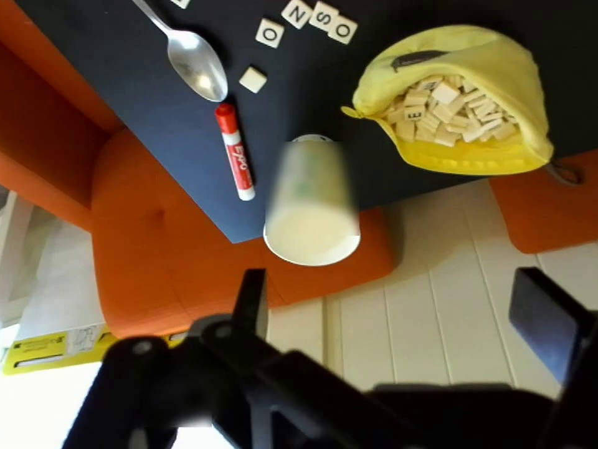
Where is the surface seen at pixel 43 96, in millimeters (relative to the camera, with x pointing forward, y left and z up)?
(924, 510, 255)

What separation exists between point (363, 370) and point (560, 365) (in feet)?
2.11

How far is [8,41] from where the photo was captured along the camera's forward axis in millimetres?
868

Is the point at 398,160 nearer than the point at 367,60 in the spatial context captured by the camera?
No

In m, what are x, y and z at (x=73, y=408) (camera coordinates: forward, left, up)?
(0.964, 0.473, -0.385)

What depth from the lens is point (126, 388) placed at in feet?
0.31

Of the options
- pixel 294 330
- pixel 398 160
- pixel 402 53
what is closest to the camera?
pixel 402 53

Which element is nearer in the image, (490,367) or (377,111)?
(377,111)

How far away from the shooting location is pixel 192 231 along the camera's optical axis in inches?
32.59

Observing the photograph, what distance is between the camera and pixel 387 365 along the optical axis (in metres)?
0.73

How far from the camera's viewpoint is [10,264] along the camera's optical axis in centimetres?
107.7

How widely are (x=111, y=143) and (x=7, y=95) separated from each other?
0.20 m

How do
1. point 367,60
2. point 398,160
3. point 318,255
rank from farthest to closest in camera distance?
point 398,160
point 318,255
point 367,60

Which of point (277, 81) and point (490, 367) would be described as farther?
point (490, 367)

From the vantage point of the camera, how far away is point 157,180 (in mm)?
882

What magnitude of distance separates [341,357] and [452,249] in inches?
10.29

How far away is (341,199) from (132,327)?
623 millimetres

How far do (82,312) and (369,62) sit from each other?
92.0cm

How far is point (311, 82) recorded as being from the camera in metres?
0.42

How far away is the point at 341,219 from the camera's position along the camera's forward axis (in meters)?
0.40

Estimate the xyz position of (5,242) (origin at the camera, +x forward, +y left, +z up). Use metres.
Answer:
(1.070, 0.679, -0.043)

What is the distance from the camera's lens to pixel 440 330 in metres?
0.72

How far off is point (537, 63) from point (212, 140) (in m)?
0.32
